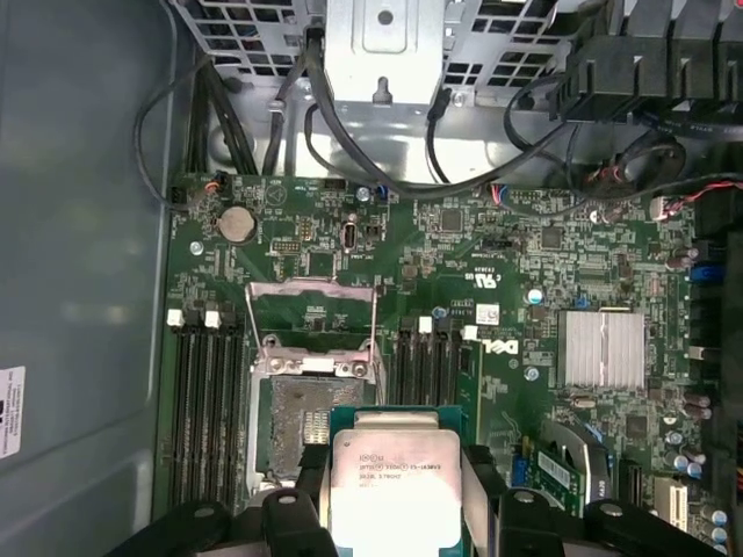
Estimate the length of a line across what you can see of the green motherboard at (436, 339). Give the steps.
True size ≈ 29.9 cm
Opposite edges: (163, 347), (686, 333)
Size in the image = sqrt((686 - 163)^2 + (347 - 333)^2) = 523 px
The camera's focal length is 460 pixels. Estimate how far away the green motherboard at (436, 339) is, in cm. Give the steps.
Depth = focal length * true size / size in the image = 460 * 29.9 / 523 = 26.3 cm
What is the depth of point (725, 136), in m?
0.185
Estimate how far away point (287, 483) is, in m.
0.255
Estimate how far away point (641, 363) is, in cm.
25.0
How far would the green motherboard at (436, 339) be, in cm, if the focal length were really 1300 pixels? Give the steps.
Depth = focal length * true size / size in the image = 1300 * 29.9 / 523 = 74.3 cm
